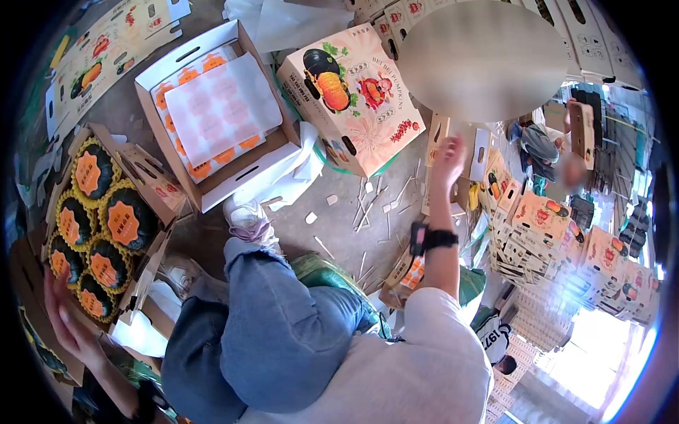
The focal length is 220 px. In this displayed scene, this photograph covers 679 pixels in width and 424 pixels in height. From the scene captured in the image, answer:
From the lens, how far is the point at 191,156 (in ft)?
1.329

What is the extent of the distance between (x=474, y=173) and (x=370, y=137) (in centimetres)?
56.4

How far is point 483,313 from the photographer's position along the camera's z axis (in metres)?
1.381

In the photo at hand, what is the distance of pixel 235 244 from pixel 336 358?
0.886 ft

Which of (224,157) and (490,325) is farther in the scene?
(490,325)

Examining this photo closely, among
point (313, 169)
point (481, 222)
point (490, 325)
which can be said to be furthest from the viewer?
point (490, 325)

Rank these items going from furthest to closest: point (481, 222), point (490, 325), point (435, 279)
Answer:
1. point (490, 325)
2. point (481, 222)
3. point (435, 279)

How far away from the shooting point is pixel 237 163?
0.479 meters

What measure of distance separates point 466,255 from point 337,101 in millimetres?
1116

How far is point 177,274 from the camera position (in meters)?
0.447

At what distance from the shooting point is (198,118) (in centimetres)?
37.9

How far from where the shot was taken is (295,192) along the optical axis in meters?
0.553

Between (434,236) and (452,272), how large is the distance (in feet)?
0.264

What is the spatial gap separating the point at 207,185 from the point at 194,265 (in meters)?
0.220

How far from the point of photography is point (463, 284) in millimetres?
798

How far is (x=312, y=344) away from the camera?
180mm

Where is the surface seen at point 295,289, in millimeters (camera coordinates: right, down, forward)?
(-54, 93, 270)

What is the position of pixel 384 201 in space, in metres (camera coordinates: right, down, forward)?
(0.158, -0.056, 0.703)

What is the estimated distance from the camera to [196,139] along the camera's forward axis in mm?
395

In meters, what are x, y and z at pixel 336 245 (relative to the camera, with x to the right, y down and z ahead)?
(-0.002, 0.086, 0.674)

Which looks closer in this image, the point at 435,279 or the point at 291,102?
the point at 435,279

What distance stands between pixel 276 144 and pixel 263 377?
0.486 m
